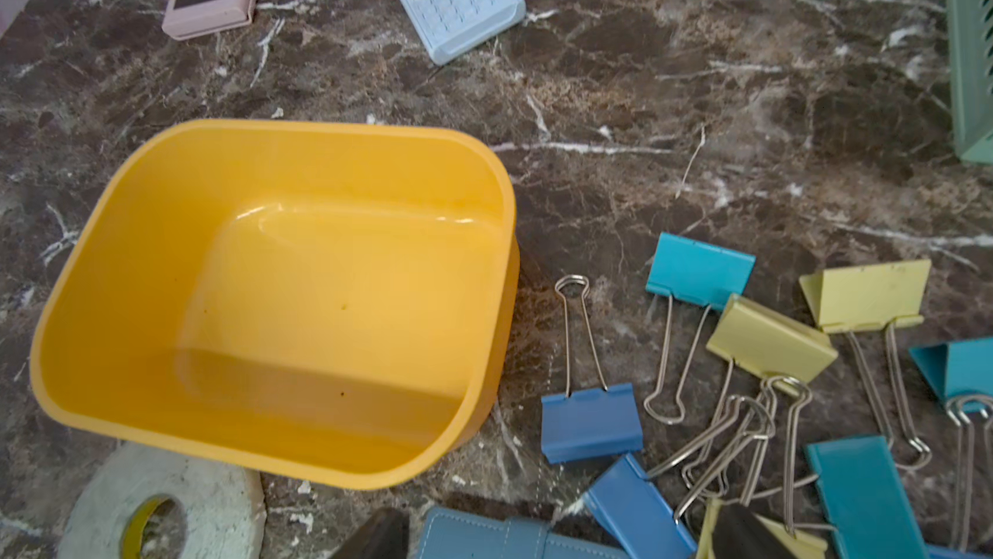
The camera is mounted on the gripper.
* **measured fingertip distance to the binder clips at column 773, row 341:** 151 mm
